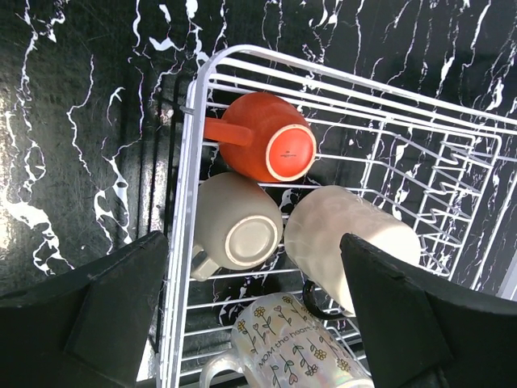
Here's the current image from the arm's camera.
**Question:** If the gripper fingers can only open to 12 cm, is the orange cup too wide to fit between them?
**Answer:** No.

**Question:** Going from the orange cup at 266,141 to the cream mug at 239,225, what are the camera-frame left/right, up/down and forward/back distances? No need to be exact.
**Answer:** Left 2 cm, then down 5 cm, then forward 1 cm.

**Question:** The orange cup won't move. To reach it, does the patterned mug at 283,347 go up or down in the image?
**Answer:** Up.

